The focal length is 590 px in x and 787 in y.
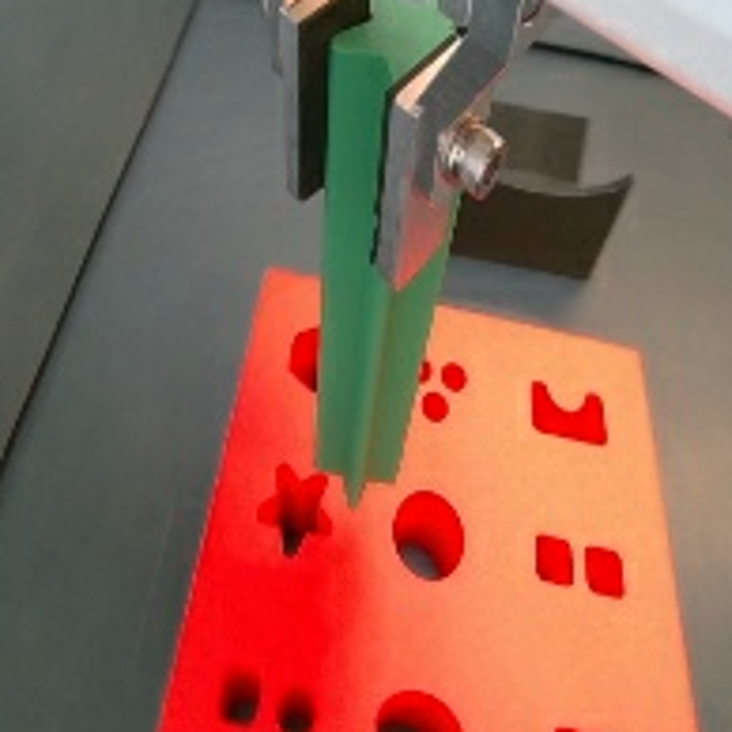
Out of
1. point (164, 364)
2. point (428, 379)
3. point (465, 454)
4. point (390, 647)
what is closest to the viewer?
point (390, 647)

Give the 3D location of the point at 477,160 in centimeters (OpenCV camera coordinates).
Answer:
(2.0, -2.7, 10.5)

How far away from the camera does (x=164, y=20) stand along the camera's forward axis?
0.519 m

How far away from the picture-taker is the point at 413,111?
0.108 metres

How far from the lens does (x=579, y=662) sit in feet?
0.910

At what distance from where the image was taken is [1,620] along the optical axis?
299 mm

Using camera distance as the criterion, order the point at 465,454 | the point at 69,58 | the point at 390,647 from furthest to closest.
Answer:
1. the point at 69,58
2. the point at 465,454
3. the point at 390,647

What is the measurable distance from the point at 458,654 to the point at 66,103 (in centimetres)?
37.7

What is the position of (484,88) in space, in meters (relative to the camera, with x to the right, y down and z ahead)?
(0.020, -0.035, 0.100)

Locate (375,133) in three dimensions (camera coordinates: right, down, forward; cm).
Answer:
(0.2, -4.0, 13.6)

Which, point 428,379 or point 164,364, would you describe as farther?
point 164,364

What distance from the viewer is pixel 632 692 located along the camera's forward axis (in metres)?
0.275

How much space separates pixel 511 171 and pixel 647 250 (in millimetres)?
114

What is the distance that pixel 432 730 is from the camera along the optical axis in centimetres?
28.7

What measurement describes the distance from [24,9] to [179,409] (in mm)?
242

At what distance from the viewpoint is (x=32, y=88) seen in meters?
0.384

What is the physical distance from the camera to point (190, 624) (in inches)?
10.37

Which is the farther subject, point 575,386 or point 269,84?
point 269,84

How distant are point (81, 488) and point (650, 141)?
1.670 feet

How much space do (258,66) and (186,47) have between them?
0.071m

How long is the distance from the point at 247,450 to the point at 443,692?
0.413 feet

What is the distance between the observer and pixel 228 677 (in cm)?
26.2

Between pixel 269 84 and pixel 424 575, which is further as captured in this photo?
pixel 269 84
